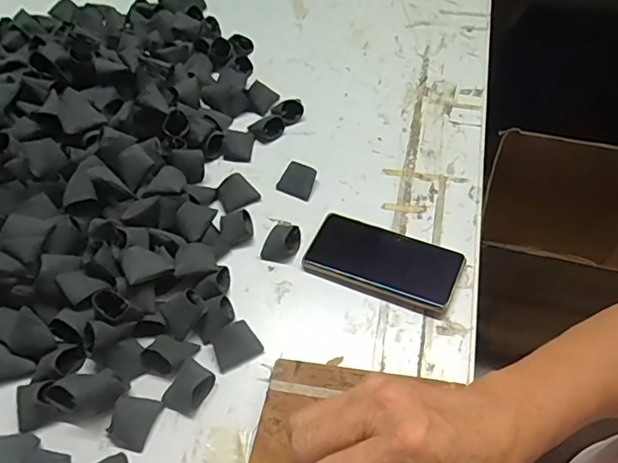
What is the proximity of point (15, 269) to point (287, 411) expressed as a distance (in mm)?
292

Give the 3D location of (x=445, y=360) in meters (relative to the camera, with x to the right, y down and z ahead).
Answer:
(0.132, 0.124, 0.471)

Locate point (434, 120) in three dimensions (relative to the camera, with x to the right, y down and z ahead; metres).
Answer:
(0.167, -0.145, 0.663)

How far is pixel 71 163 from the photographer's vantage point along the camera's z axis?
58.9cm

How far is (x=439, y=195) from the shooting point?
592mm

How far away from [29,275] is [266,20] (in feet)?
1.685

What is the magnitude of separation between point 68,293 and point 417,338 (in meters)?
0.336

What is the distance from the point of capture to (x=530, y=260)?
899mm

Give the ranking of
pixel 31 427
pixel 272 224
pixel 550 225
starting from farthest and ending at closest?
pixel 550 225 > pixel 272 224 > pixel 31 427

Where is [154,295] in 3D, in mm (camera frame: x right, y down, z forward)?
(-146, 64, 521)

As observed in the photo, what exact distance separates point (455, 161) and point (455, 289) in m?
0.182

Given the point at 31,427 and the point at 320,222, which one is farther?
the point at 320,222

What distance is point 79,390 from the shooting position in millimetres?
461

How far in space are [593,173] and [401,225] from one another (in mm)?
773

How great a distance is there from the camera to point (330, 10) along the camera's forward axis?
0.827 m

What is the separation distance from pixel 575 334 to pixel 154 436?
0.362 meters

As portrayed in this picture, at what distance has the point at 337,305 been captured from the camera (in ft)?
1.706

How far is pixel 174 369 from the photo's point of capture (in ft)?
1.608

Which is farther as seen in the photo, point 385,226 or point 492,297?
point 492,297

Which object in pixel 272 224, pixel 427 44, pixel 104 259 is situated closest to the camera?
pixel 104 259

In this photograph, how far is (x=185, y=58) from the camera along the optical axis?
762 millimetres

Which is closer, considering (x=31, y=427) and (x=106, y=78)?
(x=31, y=427)

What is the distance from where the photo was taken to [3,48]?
784 millimetres
